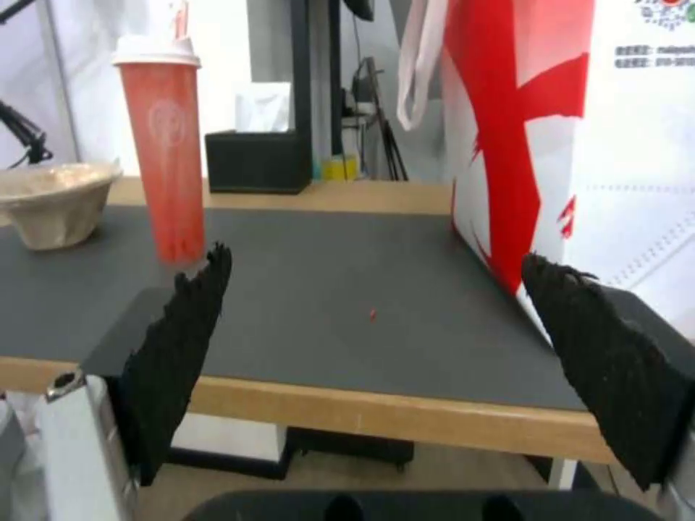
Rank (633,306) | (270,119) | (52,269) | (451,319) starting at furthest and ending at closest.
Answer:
(270,119), (52,269), (451,319), (633,306)

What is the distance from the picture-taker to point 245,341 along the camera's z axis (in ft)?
0.97

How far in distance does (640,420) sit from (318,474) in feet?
4.09

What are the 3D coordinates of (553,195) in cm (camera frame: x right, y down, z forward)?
(14.8, -3.5, 25.1)

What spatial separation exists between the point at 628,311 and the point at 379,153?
299.8 cm

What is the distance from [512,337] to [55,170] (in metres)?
0.69

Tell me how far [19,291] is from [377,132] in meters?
2.75

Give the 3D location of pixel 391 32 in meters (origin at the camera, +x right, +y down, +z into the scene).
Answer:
(0.344, -1.348, 2.773)

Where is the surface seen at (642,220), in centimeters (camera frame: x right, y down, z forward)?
(20.6, -2.0, 24.2)

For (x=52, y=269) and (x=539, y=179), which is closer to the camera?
(x=539, y=179)

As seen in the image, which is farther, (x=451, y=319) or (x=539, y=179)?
(x=451, y=319)

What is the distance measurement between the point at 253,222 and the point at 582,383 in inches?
20.59

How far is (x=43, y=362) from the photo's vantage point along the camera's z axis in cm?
27.4

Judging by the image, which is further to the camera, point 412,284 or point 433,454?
point 433,454

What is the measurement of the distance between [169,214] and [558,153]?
39.3 cm

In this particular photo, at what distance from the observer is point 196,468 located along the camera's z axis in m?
1.20

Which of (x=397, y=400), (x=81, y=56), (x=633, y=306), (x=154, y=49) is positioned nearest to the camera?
(x=633, y=306)

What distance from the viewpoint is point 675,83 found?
0.734 feet

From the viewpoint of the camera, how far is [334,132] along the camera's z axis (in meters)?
1.52

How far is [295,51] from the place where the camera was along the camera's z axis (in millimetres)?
945

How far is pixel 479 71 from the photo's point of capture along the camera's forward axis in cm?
29.8

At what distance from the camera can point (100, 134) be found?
3.184 ft

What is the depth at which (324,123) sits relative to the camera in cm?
149.3
